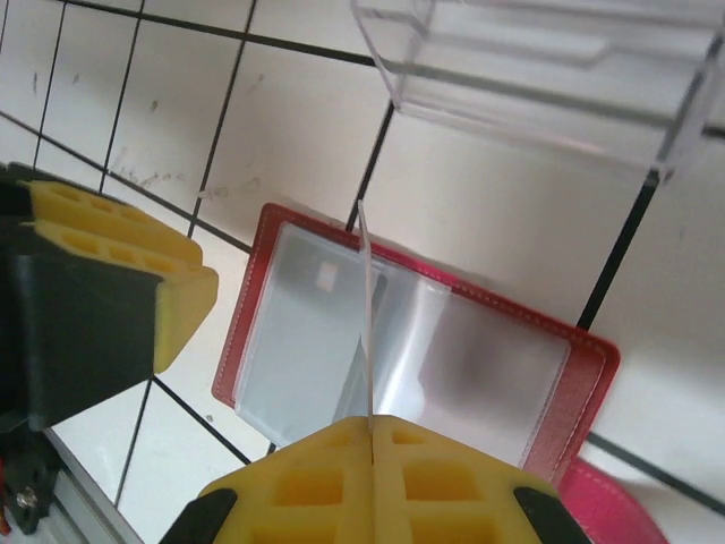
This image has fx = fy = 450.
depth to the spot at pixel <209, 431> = 24.3 cm
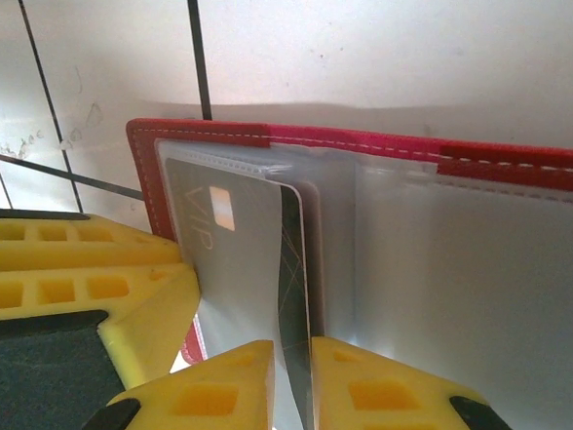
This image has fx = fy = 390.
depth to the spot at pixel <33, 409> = 8.5 cm
